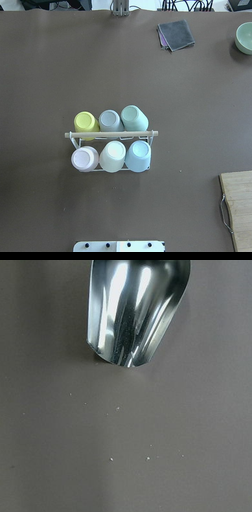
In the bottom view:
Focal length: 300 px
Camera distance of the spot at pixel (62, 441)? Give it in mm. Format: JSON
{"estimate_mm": 333}

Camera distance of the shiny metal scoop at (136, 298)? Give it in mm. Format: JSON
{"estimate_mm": 307}

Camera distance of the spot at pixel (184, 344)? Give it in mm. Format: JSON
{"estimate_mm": 324}

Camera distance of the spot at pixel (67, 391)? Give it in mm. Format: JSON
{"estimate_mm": 333}

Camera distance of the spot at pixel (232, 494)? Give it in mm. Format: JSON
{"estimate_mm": 319}

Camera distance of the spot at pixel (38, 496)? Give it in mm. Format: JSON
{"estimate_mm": 334}

